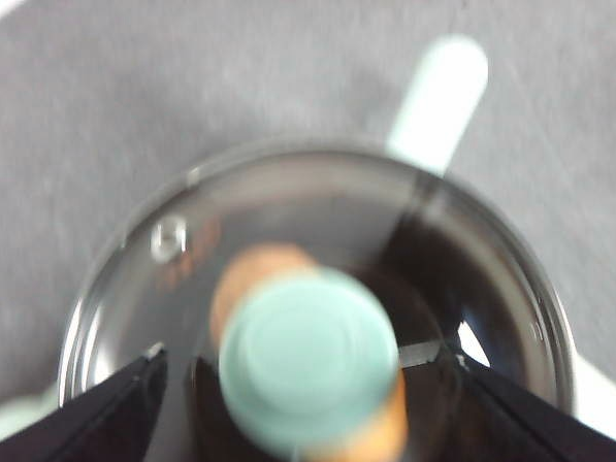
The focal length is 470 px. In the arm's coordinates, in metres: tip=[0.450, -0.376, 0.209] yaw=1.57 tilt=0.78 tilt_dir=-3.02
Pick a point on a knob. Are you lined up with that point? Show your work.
Knob: pixel (309, 357)
Spot straight below the gripper: (307, 360)
Error right in the picture: about 0.002 m
Error up in the picture: about -0.002 m
Picture right, in the arm's axes = (cos(yaw), sin(yaw)) = (cos(1.57), sin(1.57)) = (0.001, 1.000)
Picture up, in the arm's axes = (-sin(yaw), cos(yaw)) = (-1.000, 0.001)
Move = error right * picture right + error up * picture up = 0.002 * (0.001, 1.000) + (-0.002) * (-1.000, 0.001) = (0.002, 0.002) m
New position = tip + move = (0.450, -0.376) + (0.002, 0.002) = (0.452, -0.374) m
Distance to move = sqrt(0.002^2 + 0.002^2) = 0.003 m
Lined up (within 0.02 m)? 0.003 < 0.02, so yes
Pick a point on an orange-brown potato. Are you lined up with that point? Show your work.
Orange-brown potato: pixel (260, 270)
Spot straight below the gripper: (307, 360)
Error right in the picture: about -0.021 m
Error up in the picture: about 0.039 m
Picture right, in the arm's axes = (cos(yaw), sin(yaw)) = (cos(1.57), sin(1.57)) = (0.001, 1.000)
Picture up, in the arm's axes = (-sin(yaw), cos(yaw)) = (-1.000, 0.001)
Move = error right * picture right + error up * picture up = -0.021 * (0.001, 1.000) + 0.039 * (-1.000, 0.001) = (-0.039, -0.021) m
New position = tip + move = (0.450, -0.376) + (-0.039, -0.021) = (0.411, -0.397) m
Distance to move = sqrt((-0.039)^2 + (-0.021)^2) = 0.044 m
Lined up (within 0.02 m)? 0.044 >= 0.02, so no
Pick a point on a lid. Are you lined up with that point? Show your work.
Lid: pixel (305, 207)
Spot straight below the gripper: (307, 360)
Error right in the picture: about -0.004 m
Error up in the picture: about 0.064 m
Picture right, in the arm's axes = (cos(yaw), sin(yaw)) = (cos(1.57), sin(1.57)) = (0.001, 1.000)
Picture up, in the arm's axes = (-sin(yaw), cos(yaw)) = (-1.000, 0.001)
Move = error right * picture right + error up * picture up = -0.004 * (0.001, 1.000) + 0.064 * (-1.000, 0.001) = (-0.064, -0.004) m
New position = tip + move = (0.450, -0.376) + (-0.064, -0.004) = (0.386, -0.380) m
Distance to move = sqrt((-0.064)^2 + (-0.004)^2) = 0.064 m
Lined up (within 0.02 m)? 0.064 >= 0.02, so no
